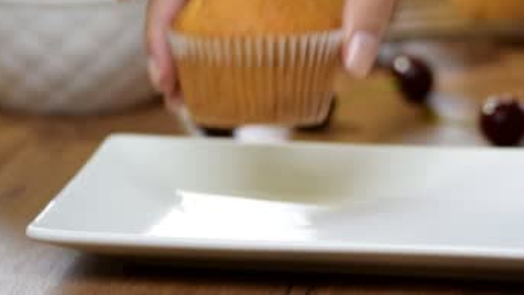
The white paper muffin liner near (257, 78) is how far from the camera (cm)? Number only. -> 87.0
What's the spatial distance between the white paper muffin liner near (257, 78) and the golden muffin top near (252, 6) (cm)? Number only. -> 2.9
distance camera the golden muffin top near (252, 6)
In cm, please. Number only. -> 86.4
